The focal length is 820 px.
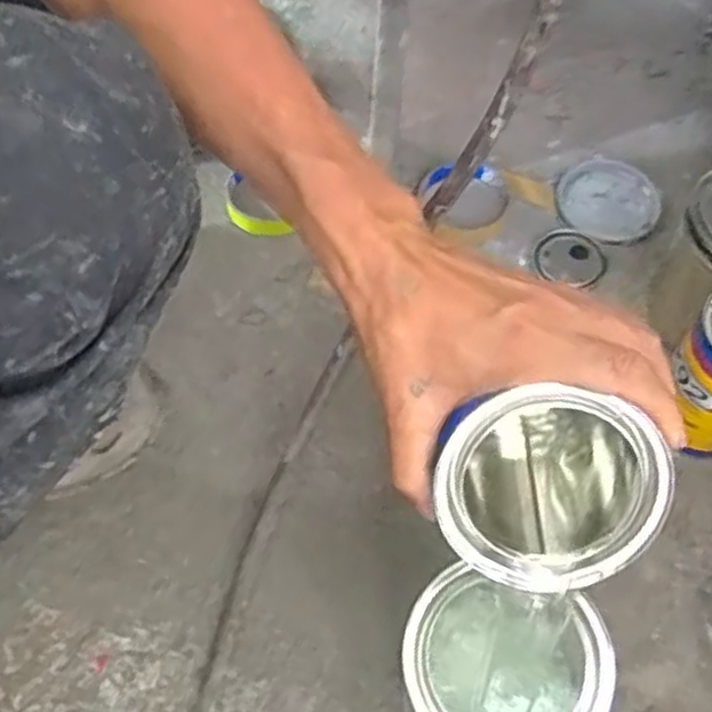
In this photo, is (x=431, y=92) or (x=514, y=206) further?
(x=431, y=92)

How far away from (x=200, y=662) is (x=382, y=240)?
340mm

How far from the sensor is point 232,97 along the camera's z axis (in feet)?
1.17

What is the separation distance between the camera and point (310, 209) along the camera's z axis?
354mm

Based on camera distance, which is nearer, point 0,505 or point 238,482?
point 0,505

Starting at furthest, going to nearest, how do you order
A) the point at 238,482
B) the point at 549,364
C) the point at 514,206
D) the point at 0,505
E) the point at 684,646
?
the point at 514,206
the point at 238,482
the point at 684,646
the point at 0,505
the point at 549,364

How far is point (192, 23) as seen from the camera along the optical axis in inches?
14.00

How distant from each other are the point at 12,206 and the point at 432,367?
178 millimetres

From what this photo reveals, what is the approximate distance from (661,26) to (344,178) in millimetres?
632

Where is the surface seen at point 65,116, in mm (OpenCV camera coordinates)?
(-89, -74, 253)

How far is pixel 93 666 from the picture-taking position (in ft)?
1.80

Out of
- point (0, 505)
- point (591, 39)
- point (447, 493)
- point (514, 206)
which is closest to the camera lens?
point (447, 493)

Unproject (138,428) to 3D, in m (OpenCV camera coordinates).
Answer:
(-0.157, 0.052, 0.602)

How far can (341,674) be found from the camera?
0.54 meters

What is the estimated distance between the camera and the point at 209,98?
0.36m

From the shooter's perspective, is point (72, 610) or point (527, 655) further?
point (72, 610)

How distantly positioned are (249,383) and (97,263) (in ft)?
1.22

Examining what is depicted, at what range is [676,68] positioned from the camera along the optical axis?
32.61 inches

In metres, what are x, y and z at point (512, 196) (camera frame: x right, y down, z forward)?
(0.147, -0.150, 0.754)

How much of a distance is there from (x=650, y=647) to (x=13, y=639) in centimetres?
42.2

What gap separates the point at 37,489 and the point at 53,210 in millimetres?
251

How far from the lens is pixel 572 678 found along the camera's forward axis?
1.656ft

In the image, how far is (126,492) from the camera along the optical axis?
24.04 inches
